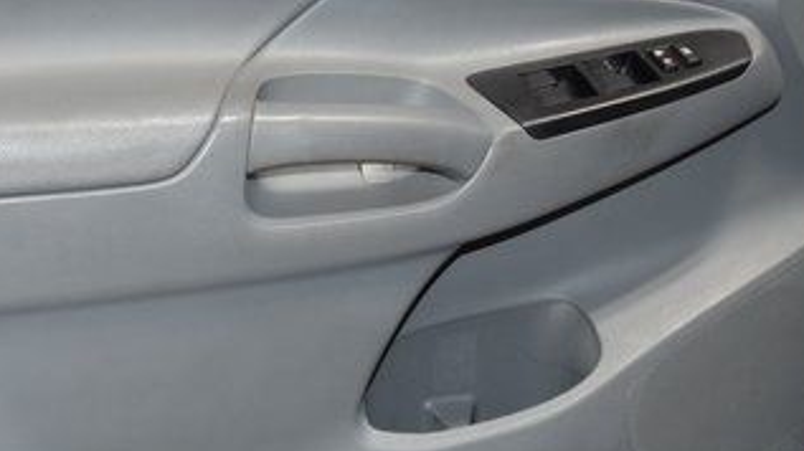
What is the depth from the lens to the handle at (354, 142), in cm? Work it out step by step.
Edges: (249, 136), (490, 142)
Real size parallel to the image plane ≈ 19.0 cm
Apparent size = √((490 − 249)² + (142 − 136)²) = 241 px
Focal length ≈ 1220 px
Distance = focal length × real size / apparent size = 1220 × 19.0 / 241 = 96.2 cm
